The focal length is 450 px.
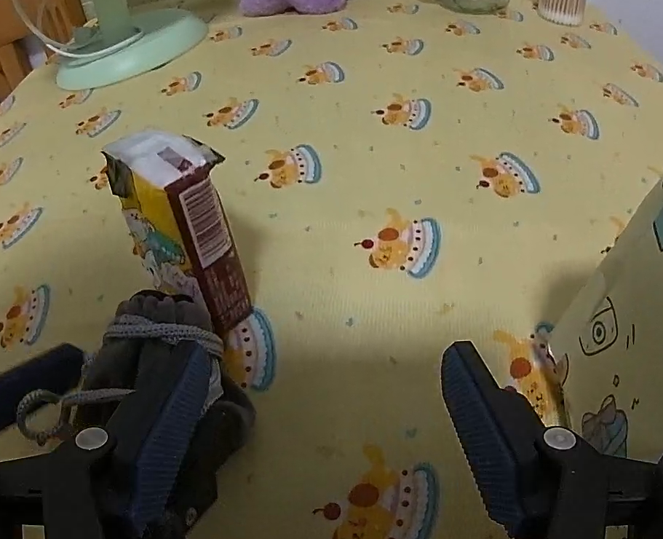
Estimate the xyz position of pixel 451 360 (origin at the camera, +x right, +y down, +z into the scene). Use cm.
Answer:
(3.1, 2.4, 11.2)

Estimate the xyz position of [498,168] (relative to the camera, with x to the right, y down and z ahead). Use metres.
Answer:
(0.091, -0.054, 0.229)

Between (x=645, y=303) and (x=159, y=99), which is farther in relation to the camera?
(x=159, y=99)

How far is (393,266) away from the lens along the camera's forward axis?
0.19 m

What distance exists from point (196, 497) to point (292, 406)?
0.06m

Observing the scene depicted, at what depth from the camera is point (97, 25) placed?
38.4 cm

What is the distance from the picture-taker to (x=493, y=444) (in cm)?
8.2

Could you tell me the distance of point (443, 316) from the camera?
173 mm

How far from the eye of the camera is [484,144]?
244mm

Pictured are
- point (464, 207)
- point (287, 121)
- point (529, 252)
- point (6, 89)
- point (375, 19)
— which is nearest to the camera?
point (529, 252)

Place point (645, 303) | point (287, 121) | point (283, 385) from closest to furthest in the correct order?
point (645, 303) < point (283, 385) < point (287, 121)

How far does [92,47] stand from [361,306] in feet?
1.29

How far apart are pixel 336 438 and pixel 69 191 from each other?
223 mm

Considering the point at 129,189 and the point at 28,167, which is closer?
the point at 129,189

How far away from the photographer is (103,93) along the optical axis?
1.125ft

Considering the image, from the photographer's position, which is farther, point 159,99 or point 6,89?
point 6,89

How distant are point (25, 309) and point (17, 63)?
1.992 ft

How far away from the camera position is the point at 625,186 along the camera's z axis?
0.695ft

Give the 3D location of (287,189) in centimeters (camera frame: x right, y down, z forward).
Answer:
(-2.3, -4.2, 23.0)

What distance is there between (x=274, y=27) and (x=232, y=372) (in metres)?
0.37

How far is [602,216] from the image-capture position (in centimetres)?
19.9

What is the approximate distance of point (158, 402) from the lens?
8.7cm

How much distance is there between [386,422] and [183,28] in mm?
418
